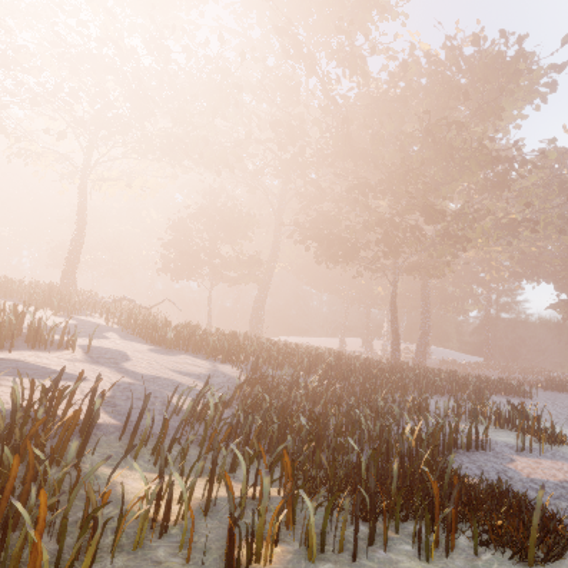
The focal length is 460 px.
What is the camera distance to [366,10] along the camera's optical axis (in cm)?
4470

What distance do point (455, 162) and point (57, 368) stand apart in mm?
34905

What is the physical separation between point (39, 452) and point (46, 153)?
34452mm

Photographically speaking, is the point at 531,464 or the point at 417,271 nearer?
the point at 531,464

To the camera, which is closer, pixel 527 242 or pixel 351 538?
pixel 351 538

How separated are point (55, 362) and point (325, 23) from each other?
4173 centimetres

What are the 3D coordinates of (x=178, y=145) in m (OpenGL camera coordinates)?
(-6.75, 8.77, -31.22)

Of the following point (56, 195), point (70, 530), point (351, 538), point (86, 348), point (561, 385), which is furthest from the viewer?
point (56, 195)

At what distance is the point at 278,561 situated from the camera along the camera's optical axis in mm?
5373

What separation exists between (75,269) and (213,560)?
98.5 ft

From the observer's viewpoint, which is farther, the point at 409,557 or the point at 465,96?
the point at 465,96

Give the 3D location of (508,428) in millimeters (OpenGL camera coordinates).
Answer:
(8853, -5728, -17014)

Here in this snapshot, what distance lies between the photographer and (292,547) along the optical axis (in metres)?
5.79

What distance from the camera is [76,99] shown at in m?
29.4

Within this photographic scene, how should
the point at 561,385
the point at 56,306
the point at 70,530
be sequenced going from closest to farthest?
the point at 70,530, the point at 56,306, the point at 561,385

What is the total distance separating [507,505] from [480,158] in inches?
1369

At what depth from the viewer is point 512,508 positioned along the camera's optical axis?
737 centimetres

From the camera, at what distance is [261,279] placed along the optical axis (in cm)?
4531

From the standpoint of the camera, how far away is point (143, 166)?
37815 mm

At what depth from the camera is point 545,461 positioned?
1147 centimetres

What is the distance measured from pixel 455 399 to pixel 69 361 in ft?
49.6

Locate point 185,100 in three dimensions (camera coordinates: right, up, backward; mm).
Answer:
(-5736, 10630, -28789)

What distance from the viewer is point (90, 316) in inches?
1020
